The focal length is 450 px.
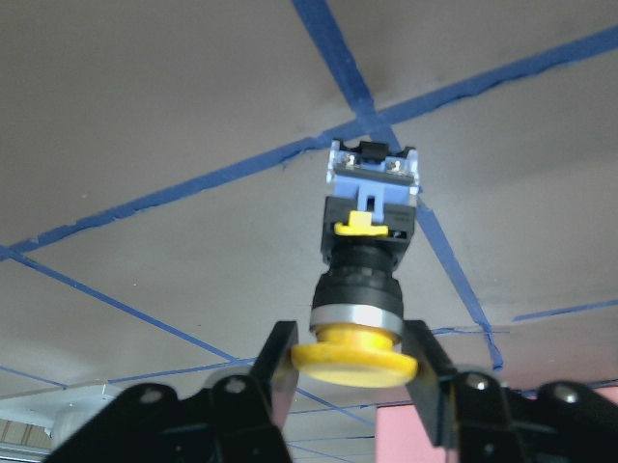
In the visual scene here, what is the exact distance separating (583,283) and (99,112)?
0.303 metres

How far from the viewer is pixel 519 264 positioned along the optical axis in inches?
11.05

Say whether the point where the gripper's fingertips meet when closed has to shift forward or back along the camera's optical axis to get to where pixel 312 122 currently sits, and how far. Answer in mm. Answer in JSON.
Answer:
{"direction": "forward", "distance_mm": 26}

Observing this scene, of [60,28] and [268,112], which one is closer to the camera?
[60,28]

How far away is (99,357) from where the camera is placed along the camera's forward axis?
447mm

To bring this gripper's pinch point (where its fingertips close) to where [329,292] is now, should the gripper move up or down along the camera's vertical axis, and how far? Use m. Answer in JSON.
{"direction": "up", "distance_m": 0.019}

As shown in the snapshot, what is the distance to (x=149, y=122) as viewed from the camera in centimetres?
18.7

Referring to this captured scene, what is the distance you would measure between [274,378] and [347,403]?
0.528m

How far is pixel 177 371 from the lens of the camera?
0.487 metres

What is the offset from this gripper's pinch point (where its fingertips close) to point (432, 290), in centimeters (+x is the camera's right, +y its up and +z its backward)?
(6.8, -0.4, -15.4)

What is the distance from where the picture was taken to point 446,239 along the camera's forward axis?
258 millimetres

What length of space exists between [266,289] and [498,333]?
0.669 feet

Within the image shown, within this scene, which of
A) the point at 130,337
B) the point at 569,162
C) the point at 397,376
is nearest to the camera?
the point at 397,376

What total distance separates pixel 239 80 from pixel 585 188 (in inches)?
6.69

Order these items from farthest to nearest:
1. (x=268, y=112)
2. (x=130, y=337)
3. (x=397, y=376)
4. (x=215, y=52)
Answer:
(x=130, y=337) → (x=268, y=112) → (x=215, y=52) → (x=397, y=376)

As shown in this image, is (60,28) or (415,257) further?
(415,257)

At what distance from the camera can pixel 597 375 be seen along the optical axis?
48.0cm

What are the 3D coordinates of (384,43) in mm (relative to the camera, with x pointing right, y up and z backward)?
(23, 64, -155)

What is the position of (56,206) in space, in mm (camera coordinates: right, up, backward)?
(-137, 12, -237)

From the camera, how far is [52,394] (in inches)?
21.89

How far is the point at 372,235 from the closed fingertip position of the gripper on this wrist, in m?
0.042

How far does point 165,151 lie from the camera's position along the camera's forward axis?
201 millimetres

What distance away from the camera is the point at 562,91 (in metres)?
0.170

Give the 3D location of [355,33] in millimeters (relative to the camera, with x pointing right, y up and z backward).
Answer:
(13, 66, -152)

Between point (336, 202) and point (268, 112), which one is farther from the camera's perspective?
point (268, 112)

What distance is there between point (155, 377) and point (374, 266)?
444mm

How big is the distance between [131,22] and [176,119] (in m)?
0.043
